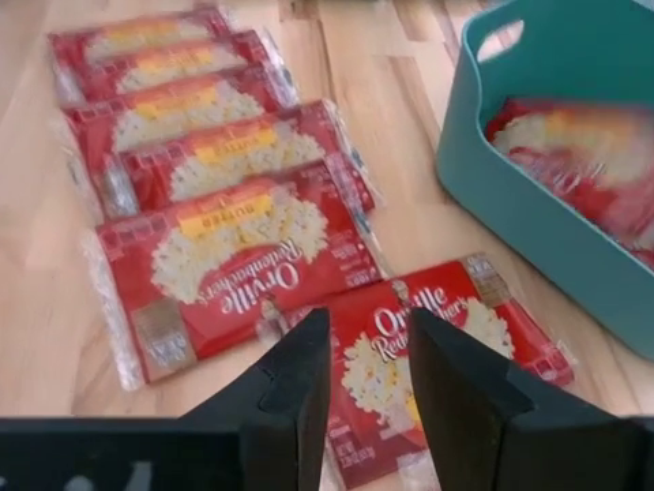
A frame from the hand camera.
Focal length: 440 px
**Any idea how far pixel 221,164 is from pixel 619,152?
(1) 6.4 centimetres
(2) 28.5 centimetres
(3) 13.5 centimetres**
2

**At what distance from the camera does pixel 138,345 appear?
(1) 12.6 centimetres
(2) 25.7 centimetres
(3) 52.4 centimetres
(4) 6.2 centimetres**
2

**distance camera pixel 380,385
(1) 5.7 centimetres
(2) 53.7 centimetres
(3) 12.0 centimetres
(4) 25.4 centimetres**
4

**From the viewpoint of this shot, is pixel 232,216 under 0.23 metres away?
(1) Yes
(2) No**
2

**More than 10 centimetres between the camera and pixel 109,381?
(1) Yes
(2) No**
1

